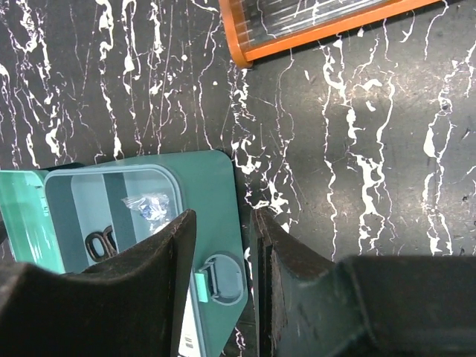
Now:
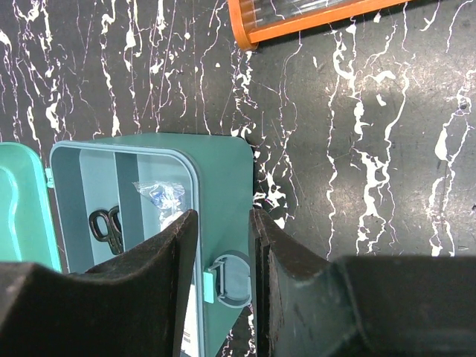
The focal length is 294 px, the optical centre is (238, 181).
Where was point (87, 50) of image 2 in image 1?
[86, 77]
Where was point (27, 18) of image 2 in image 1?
[25, 50]
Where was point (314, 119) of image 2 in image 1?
[310, 127]
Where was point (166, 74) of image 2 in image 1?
[166, 94]
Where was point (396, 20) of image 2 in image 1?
[378, 34]
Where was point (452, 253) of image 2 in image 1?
[449, 243]
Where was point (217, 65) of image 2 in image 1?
[214, 83]
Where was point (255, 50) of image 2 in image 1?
[250, 68]
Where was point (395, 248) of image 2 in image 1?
[395, 242]
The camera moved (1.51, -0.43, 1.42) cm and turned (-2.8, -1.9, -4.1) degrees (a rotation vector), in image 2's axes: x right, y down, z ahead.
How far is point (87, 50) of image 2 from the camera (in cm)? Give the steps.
Same point in image 1: (86, 77)
Lens distortion: small
Without the rotation = (86, 77) rotated by (2.8, 1.9, 4.1) degrees = (104, 52)
Shift in x = 104 - 87 = 17 px
Pixels from centre = 104 - 238 = -134 px
Depth = (focal length * move right - pixels from centre * move ahead) / shift = (294 * 1.51 - (-134) * 1.42) / 17 = (443.94 - (-190.28)) / 17 = 634.22 / 17 = 37.3 cm
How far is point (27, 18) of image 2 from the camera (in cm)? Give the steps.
Same point in image 1: (25, 50)
Lens distortion: small
Without the rotation = (25, 50) rotated by (2.8, 1.9, 4.1) degrees = (45, 21)
Shift in x = 45 - 27 = 18 px
Pixels from centre = 45 - 238 = -193 px
Depth = (focal length * move right - pixels from centre * move ahead) / shift = (294 * 1.51 - (-193) * 1.42) / 18 = (443.94 - (-274.06)) / 18 = 718 / 18 = 39.9 cm
